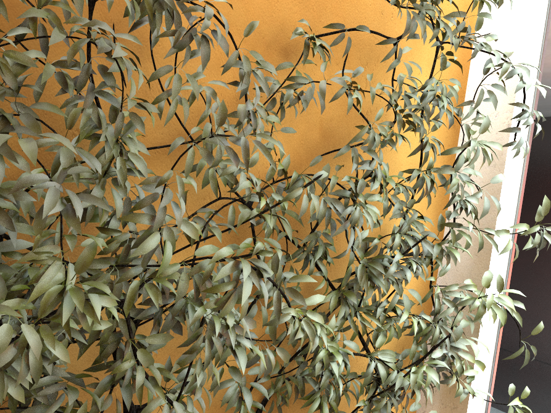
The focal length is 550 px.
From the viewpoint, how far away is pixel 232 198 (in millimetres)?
1623

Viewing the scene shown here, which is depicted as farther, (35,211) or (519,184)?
(519,184)

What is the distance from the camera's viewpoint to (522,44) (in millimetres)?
2175

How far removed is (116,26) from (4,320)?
0.85 meters

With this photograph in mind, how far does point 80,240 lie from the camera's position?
1.56 meters

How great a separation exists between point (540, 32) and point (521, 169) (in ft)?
1.84

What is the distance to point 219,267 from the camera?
128 centimetres

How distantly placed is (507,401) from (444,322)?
13.6 ft

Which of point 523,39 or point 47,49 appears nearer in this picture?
point 47,49

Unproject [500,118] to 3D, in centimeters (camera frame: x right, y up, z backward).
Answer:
(91, 36, -221)

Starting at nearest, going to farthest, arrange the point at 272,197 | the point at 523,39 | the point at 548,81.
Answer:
the point at 272,197, the point at 523,39, the point at 548,81

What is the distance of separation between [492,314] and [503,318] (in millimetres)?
52

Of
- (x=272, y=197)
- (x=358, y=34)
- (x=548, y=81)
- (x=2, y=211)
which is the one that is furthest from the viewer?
(x=548, y=81)

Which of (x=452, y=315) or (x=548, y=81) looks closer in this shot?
(x=452, y=315)

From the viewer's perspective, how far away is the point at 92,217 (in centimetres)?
140

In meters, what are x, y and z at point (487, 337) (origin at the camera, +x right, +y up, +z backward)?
(0.86, -0.53, -2.18)

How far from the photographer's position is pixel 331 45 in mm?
1826

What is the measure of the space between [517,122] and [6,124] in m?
1.86

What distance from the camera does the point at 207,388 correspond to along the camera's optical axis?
1803 millimetres

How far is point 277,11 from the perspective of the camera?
1.85 m

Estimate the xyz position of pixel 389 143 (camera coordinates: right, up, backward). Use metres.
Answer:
(0.38, 0.21, -1.81)

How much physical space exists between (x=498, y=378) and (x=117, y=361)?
5.12 metres

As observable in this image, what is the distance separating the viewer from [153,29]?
1.41m
